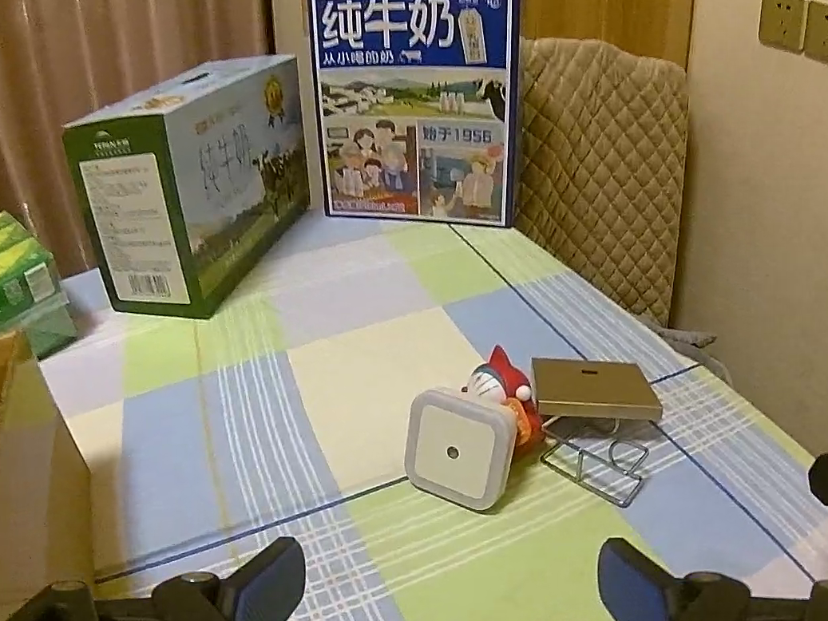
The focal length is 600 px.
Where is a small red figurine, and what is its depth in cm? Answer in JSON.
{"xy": [497, 382], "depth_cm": 39.3}
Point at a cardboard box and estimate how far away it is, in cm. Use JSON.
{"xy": [191, 173], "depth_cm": 45.8}
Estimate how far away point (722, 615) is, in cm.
8.3
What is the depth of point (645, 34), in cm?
78.1
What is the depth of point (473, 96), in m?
0.573
